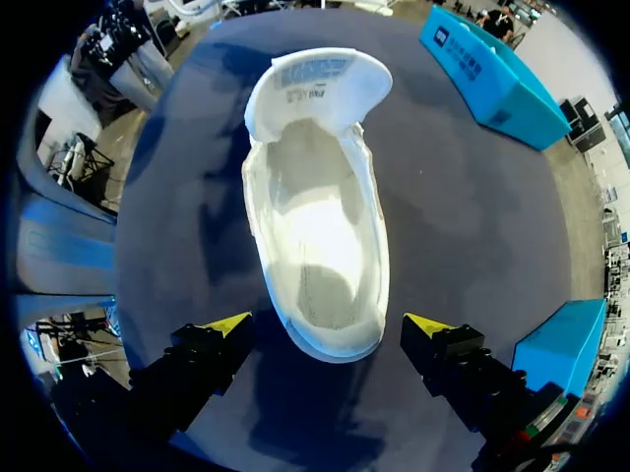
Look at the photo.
Quick one: depth of the point at column 503, row 265 in centimeters? A rough figure will do. -> About 23 cm
How far off is the point at column 447, row 183 from whoever took this picture in centimeters? A rough figure will do. -> About 24 cm
Please tell me the depth of the point at column 415, row 303 as seen from the camera. [centimeters] A rough figure will do. -> About 21 cm
Distance from camera to the point at column 236, row 112: does it exceed 12 cm? Yes or no? -> Yes
